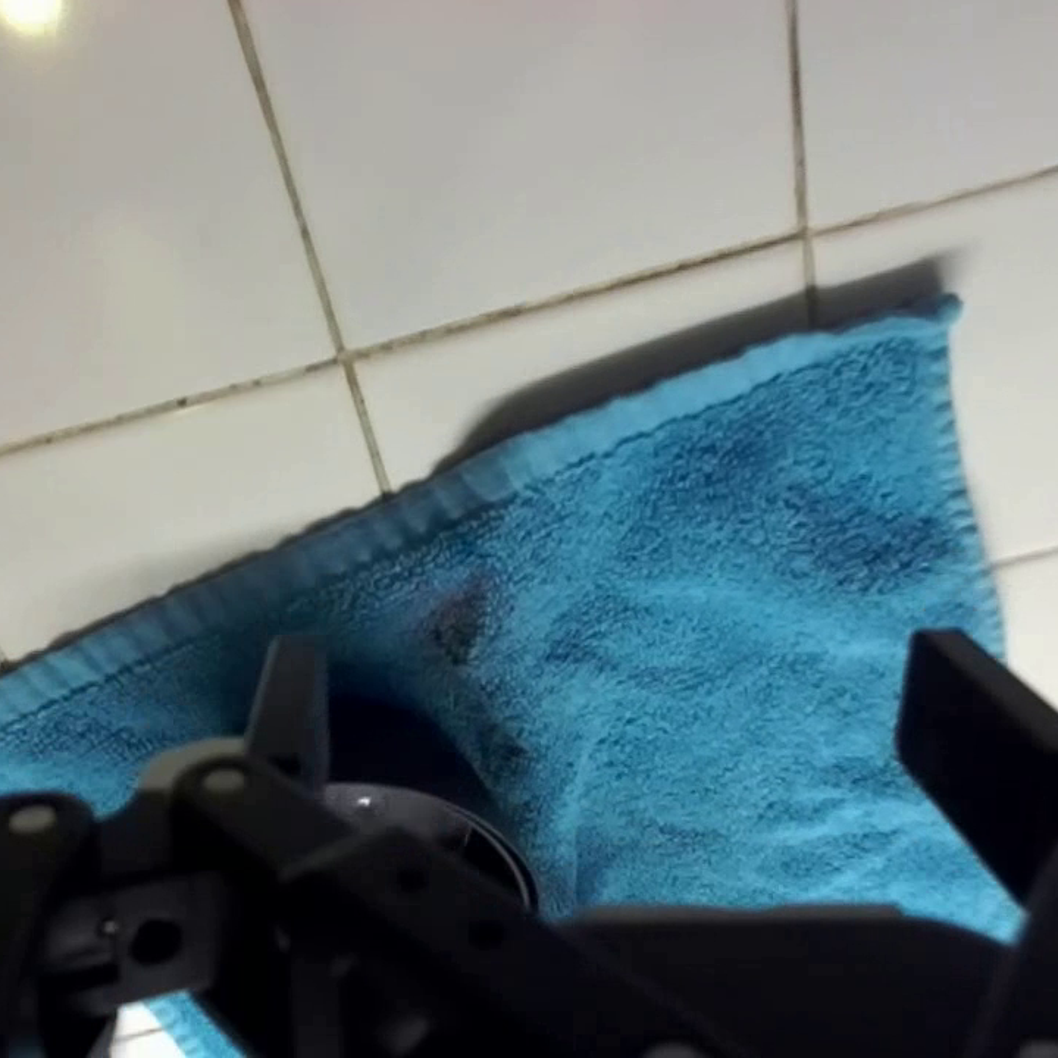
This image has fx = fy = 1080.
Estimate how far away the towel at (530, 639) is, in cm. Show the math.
True size ≈ 27.0 cm
Edge pixels: (18, 666), (998, 615)
Size in pixels = sqrt((998 - 18)^2 + (666 - 615)^2) = 981 px
Distance = focal length * true size / size in pixels = 1080 * 27.0 / 981 = 29.7 cm
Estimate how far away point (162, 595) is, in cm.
27.9
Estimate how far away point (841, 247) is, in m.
0.249
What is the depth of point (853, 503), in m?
0.282
